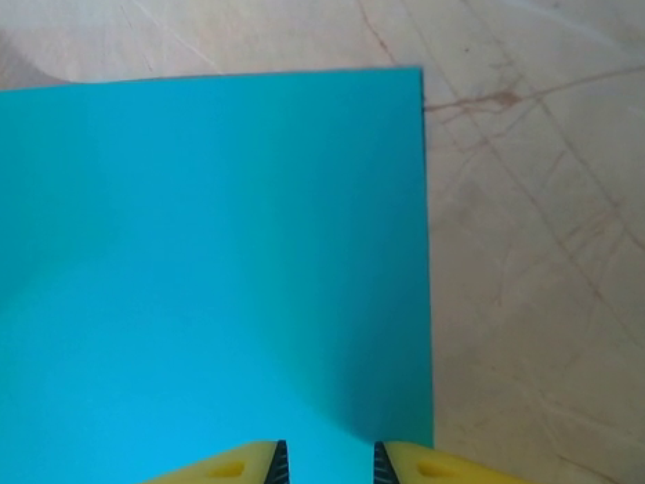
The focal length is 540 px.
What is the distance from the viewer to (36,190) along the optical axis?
0.122m

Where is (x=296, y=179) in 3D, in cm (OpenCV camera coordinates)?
(-0.4, -0.9, 8.1)

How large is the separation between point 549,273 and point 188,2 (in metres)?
0.069

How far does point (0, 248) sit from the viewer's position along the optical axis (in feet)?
0.437

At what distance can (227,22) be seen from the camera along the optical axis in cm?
8.3

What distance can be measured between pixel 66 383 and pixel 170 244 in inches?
2.45

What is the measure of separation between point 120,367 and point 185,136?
0.062 m

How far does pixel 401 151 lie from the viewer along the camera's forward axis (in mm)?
68

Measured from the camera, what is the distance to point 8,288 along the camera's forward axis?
0.449 feet

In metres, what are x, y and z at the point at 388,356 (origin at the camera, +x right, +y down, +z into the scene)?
(0.010, 0.017, 0.081)

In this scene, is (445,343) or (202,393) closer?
(445,343)

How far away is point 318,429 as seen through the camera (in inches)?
3.79

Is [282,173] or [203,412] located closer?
[282,173]

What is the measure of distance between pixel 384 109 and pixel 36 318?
0.111m

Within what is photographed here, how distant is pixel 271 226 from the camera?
0.287 ft

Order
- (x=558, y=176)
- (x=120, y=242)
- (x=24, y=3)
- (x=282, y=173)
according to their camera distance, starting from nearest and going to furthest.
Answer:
(x=558, y=176)
(x=282, y=173)
(x=120, y=242)
(x=24, y=3)

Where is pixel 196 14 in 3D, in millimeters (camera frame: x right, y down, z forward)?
(-20, -36, 88)

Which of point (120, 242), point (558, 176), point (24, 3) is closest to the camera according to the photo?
point (558, 176)

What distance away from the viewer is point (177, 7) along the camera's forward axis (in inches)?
3.59

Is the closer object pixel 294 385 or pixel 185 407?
pixel 294 385

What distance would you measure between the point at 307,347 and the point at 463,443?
29mm

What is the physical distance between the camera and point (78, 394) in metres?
0.138

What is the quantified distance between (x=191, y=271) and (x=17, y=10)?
8.8 cm
